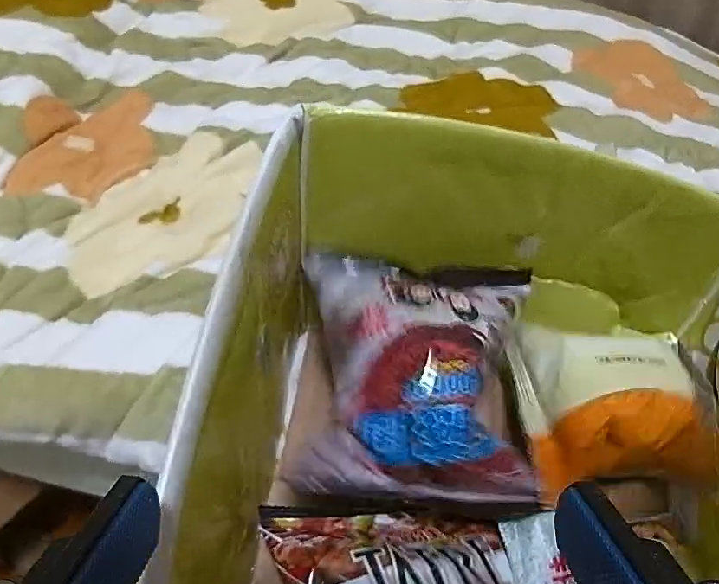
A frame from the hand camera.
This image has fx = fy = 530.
> Find the difference in distance from the camera, point [176, 181] versus point [386, 445]. Round it.
43 centimeters
> Find the difference in distance from the camera, point [653, 311] versus point [635, 369]. Round it.
6 centimeters
> Find the difference in distance from the camera, point [79, 290] versus point [315, 247]. Round it.
26 centimeters
> What depth would a depth sensor at the camera report for point [480, 388]? Round it.
21 centimeters
> Measure the straight-line distance from point [480, 388] to point [79, 290]. Round it.
47 centimeters
> need distance point [176, 181] to point [635, 369]
Round it.
56 centimeters
> Roughly how far is point [386, 445] from point [653, 311] in the actual scene? Round it.
19 centimeters
